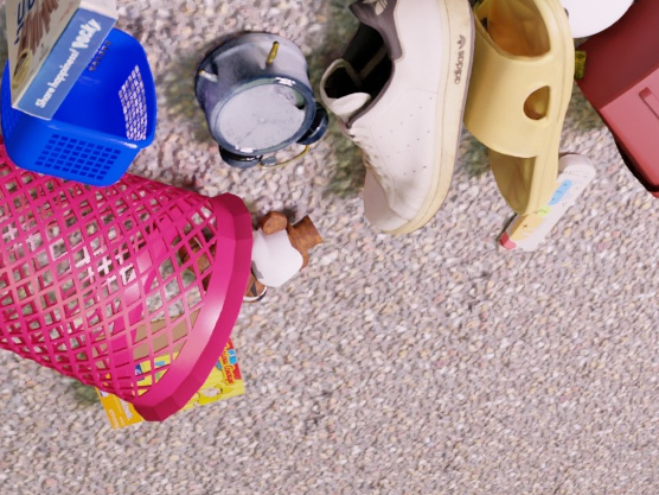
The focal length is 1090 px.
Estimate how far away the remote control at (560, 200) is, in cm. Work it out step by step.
Edges: (585, 156), (514, 249)
Physical size across the line of sight ≈ 11.0 cm
Size in pixels = √((585 − 514)² + (249 − 156)²) = 117 px
Depth = focal length × physical size ÷ size in pixels = 1090 × 11.0 ÷ 117 = 102.5 cm
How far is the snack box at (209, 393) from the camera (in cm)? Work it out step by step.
Edges: (106, 416), (239, 365)
Physical size across the line of sight ≈ 13.2 cm
Size in pixels = √((239 − 106)² + (416 − 365)²) = 142 px
Depth = focal length × physical size ÷ size in pixels = 1090 × 13.2 ÷ 142 = 101.3 cm
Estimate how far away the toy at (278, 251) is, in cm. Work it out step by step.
Edges: (263, 214), (262, 298)
Physical size across the line of sight ≈ 7.2 cm
Size in pixels = √((263 − 262)² + (298 − 214)²) = 84 px
Depth = focal length × physical size ÷ size in pixels = 1090 × 7.2 ÷ 84 = 93.4 cm
